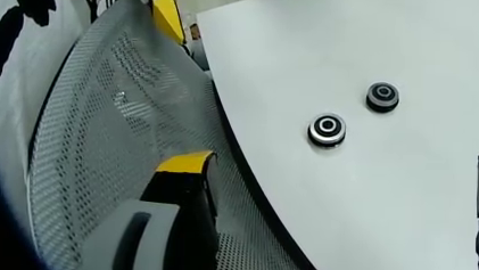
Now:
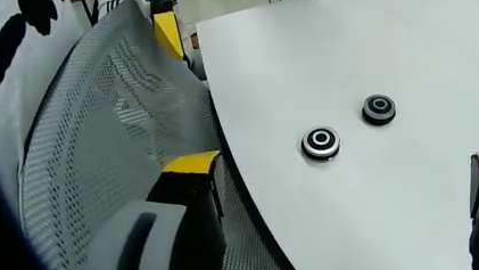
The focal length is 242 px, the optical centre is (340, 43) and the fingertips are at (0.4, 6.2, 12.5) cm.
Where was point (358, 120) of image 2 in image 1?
[363, 107]
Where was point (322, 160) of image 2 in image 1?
[328, 146]
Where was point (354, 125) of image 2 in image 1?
[358, 112]
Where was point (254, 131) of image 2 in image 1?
[258, 120]
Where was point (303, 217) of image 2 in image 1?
[311, 204]
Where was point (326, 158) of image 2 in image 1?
[332, 145]
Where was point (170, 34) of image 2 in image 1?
[170, 19]
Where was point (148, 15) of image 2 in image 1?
[147, 1]
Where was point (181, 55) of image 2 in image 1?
[182, 40]
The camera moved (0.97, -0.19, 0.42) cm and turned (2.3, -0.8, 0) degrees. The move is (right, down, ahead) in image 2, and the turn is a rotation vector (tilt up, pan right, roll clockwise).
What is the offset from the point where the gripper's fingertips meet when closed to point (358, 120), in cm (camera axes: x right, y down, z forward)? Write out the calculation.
In image 1: (363, 107)
Lens distortion: small
Without the rotation = (363, 107) rotated by (-2.3, 0.8, 0) degrees = (367, 118)
Disparity in x = 367 - 358 = 9 px, too small to triangulate
Estimated depth: about 30.5 cm
Right of the camera: about 2.4 cm
Down from the camera: about 10.0 cm
Offset = (right, down, depth) - fingertips = (2.4, 10.0, 30.5) - (0.4, 6.2, 12.5) = (2.0, 3.8, 18.0) cm
Is that point where the fingertips would close? no
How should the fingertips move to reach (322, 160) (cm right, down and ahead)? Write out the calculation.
In image 1: (328, 146)
Lens distortion: too large to triangulate
Estimated depth: about 24.6 cm
Right of the camera: about -2.0 cm
Down from the camera: about 12.9 cm
Offset = (right, down, depth) - fingertips = (-2.0, 12.9, 24.6) - (0.4, 6.2, 12.5) = (-2.4, 6.7, 12.1) cm
Is that point where the fingertips would close? no
